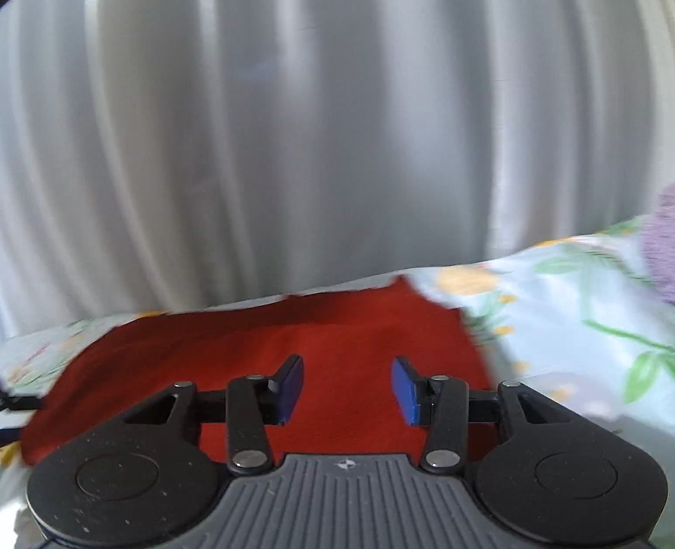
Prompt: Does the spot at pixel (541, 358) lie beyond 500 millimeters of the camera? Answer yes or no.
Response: No

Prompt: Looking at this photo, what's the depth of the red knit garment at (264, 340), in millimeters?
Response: About 298 millimeters from the camera.

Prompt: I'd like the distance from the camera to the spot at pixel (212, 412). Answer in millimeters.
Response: I'd say 85 millimeters.

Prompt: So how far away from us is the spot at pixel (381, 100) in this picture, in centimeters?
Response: It's 33.5 centimeters away.

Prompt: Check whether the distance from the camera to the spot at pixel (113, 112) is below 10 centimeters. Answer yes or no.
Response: No

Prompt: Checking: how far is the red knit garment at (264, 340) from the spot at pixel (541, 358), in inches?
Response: Roughly 9.6 inches in a straight line.

